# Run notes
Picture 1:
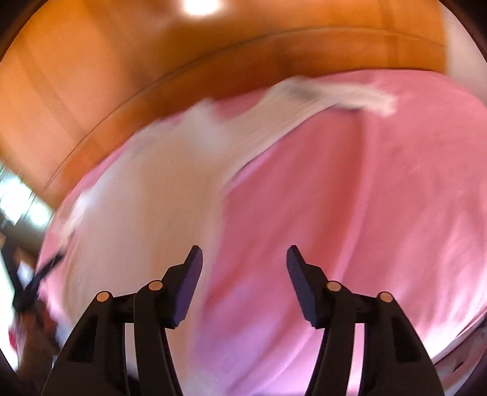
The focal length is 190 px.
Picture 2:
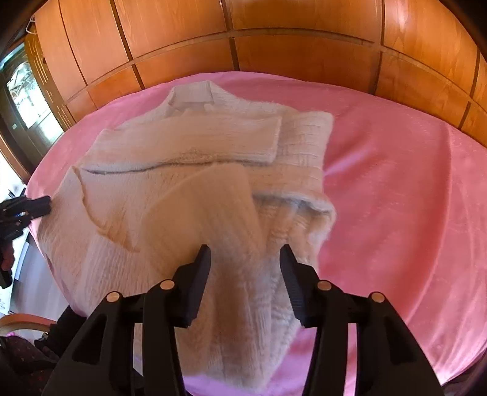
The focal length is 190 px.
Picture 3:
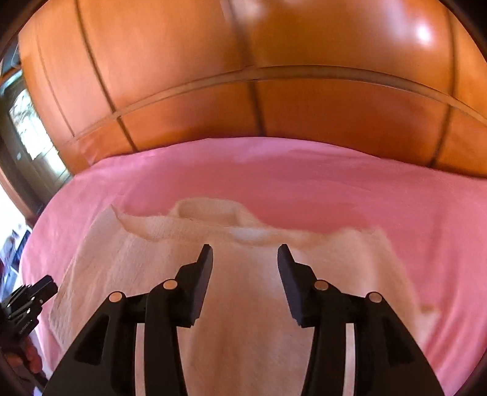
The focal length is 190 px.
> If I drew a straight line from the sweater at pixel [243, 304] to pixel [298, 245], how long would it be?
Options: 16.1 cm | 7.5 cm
7.5 cm
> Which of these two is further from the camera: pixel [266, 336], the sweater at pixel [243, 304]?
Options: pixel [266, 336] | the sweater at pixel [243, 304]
the sweater at pixel [243, 304]
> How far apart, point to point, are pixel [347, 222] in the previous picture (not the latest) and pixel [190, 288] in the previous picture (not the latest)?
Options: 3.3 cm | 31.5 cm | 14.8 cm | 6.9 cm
14.8 cm
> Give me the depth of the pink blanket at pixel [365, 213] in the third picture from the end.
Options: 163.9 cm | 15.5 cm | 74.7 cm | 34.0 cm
15.5 cm
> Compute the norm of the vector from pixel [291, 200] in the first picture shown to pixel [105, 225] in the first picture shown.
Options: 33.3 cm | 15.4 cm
33.3 cm
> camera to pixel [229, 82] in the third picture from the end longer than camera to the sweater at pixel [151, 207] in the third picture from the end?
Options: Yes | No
Yes
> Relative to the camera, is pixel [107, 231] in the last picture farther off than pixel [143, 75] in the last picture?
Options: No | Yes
No
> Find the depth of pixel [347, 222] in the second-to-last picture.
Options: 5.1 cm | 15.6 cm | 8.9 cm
15.6 cm
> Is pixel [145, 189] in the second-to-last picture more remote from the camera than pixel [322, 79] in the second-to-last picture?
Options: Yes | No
No
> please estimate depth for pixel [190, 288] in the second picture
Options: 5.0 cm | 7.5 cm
7.5 cm
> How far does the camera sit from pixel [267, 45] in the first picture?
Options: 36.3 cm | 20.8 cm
36.3 cm
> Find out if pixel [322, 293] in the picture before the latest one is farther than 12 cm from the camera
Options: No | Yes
No
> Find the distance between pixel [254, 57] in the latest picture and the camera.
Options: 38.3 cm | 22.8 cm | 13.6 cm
22.8 cm
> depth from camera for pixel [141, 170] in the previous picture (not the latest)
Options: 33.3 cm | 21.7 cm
21.7 cm
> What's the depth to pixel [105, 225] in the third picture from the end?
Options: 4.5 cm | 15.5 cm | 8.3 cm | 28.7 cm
28.7 cm
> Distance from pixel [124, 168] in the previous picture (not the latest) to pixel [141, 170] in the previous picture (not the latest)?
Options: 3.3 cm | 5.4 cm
3.3 cm
